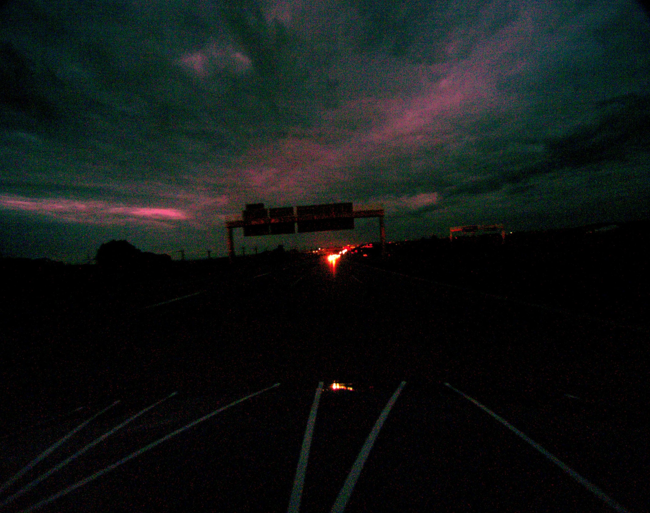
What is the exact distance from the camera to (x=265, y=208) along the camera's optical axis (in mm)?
39623

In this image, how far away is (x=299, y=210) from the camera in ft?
129

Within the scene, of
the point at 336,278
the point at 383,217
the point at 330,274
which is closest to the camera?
the point at 336,278

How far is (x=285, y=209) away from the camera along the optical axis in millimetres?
39537

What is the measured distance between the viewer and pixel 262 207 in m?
39.6

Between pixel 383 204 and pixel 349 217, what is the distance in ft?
17.9

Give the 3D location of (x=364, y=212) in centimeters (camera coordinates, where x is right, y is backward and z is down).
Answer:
(606, -3748, -668)

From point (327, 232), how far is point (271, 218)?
9932 mm

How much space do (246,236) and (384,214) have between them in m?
22.5

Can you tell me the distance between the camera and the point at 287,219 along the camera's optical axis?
38199mm

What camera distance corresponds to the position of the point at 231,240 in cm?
3891

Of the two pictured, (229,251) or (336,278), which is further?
(229,251)

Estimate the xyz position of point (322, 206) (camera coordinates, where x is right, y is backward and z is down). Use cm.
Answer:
(-37, -3584, -737)

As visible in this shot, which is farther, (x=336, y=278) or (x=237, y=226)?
(x=237, y=226)

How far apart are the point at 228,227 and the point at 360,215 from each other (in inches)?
823

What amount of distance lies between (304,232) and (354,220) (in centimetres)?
820

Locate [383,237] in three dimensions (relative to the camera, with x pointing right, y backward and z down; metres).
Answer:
(8.88, -37.49, -2.85)

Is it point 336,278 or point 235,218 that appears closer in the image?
point 336,278

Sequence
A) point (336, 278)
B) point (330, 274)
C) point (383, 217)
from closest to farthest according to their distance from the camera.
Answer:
point (336, 278) → point (330, 274) → point (383, 217)

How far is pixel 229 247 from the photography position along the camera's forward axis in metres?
38.8

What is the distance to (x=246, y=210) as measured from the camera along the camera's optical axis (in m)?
39.8

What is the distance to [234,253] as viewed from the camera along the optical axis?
1561 inches

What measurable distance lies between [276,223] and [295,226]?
3.03m
